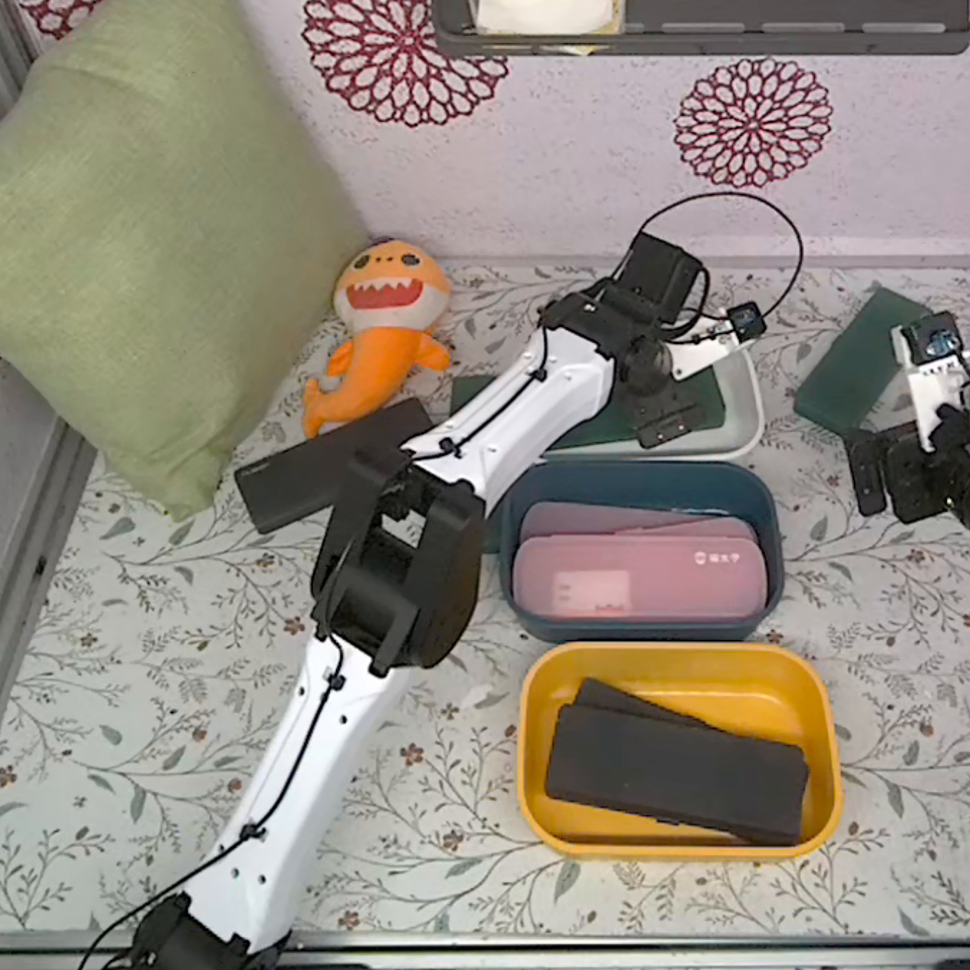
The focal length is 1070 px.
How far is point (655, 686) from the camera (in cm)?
91.5
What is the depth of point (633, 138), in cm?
116.7
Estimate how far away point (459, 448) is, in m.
0.680
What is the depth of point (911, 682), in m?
0.919
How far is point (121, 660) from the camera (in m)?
0.937
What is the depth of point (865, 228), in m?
1.267
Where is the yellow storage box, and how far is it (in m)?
(630, 749), 0.834 m
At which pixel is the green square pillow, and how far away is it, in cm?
(135, 213), 59.3 cm
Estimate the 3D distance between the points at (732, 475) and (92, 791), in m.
0.599
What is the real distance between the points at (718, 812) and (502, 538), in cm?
28.3
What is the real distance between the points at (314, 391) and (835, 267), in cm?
60.4
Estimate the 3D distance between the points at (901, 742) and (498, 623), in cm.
35.7
